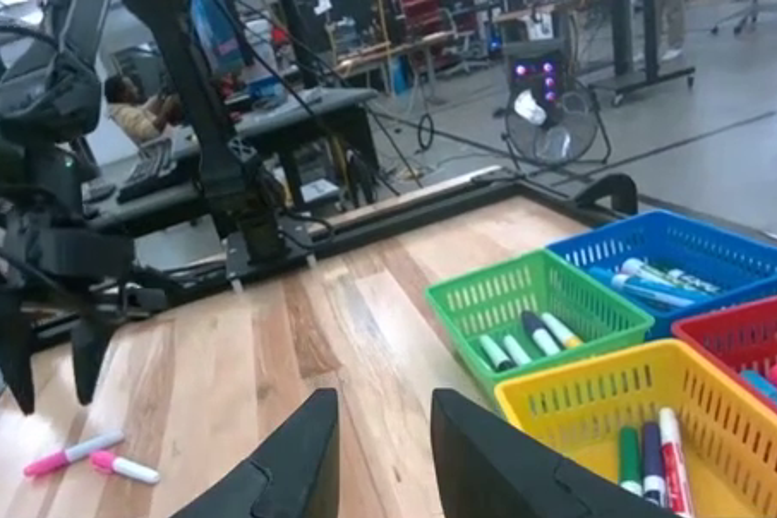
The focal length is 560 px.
The left/right displacement of the green tray located at column 479, row 301 relative to the tool tip is 11.7 centimetres to the right.
Measured from the fingertips in the gripper frame, the yellow tray located at column 765, row 477 lies 20.0 centimetres to the right, 11.3 centimetres down and 12.5 centimetres forward.
